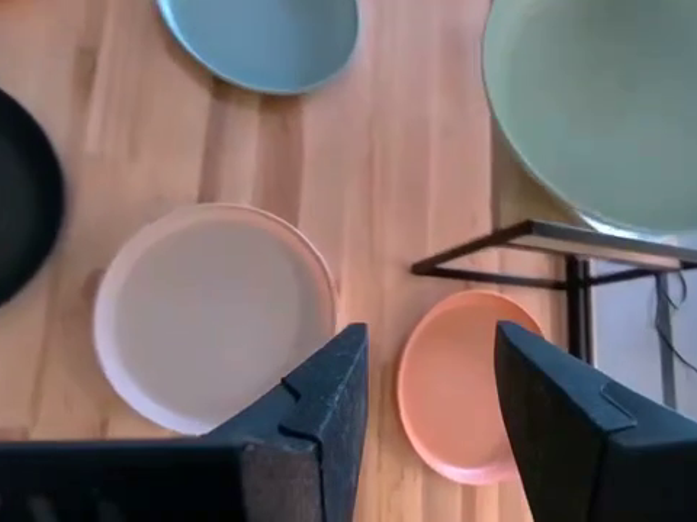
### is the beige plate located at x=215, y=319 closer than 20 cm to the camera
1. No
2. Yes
1

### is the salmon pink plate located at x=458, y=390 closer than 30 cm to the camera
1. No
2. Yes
1

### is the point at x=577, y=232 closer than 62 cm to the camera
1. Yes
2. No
1

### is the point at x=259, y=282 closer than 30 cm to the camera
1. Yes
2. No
2

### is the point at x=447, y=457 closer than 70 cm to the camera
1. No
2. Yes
2

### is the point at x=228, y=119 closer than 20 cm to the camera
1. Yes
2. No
2

